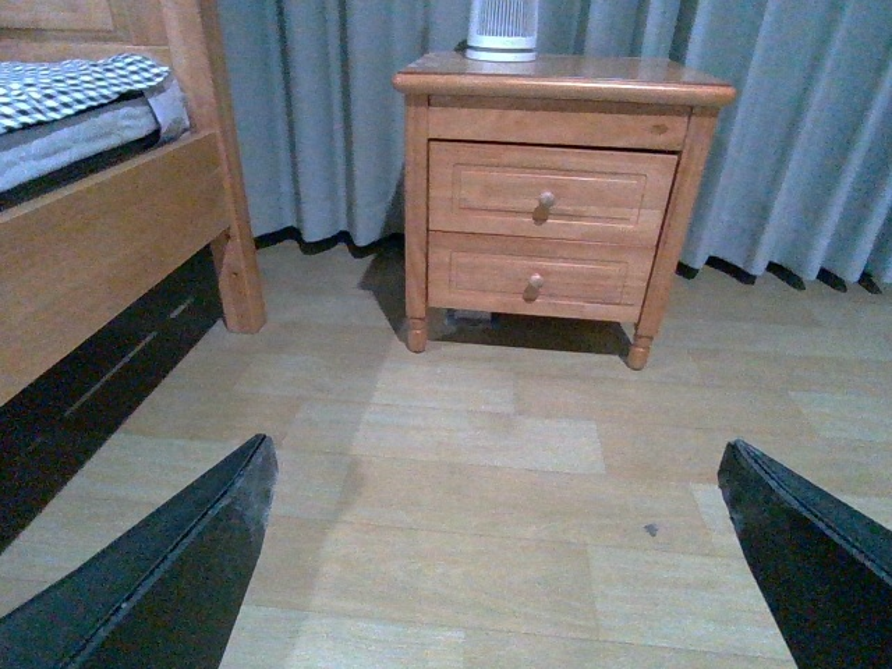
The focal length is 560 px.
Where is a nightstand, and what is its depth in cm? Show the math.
Location: (555, 166)
Endpoints: (406, 201), (688, 216)
Span in the image = sqrt((688 - 406)^2 + (216 - 201)^2) = 282 px
Physical span: about 42.8 cm
Distance from the camera = focal length * physical span / span in the image = 560 * 42.8 / 282 = 85.0 cm
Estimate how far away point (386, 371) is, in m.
1.00
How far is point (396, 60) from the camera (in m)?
1.08
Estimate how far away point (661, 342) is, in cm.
109.9
